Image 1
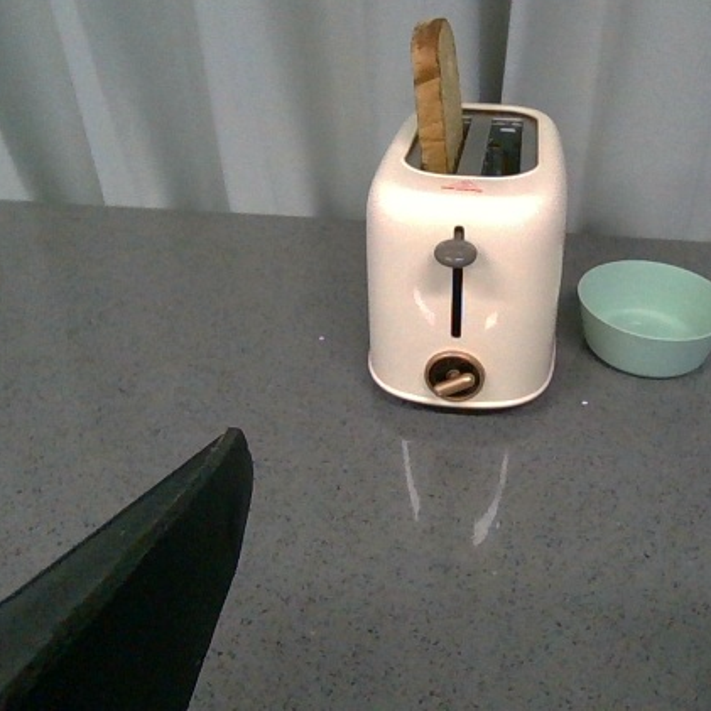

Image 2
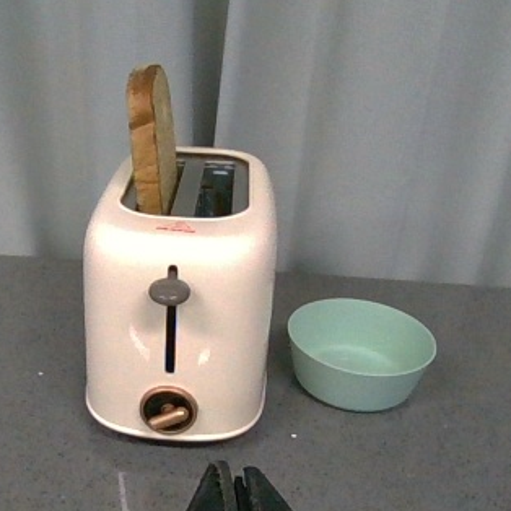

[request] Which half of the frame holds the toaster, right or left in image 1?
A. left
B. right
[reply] B.
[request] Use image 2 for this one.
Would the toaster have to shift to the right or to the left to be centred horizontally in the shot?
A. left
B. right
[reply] B.
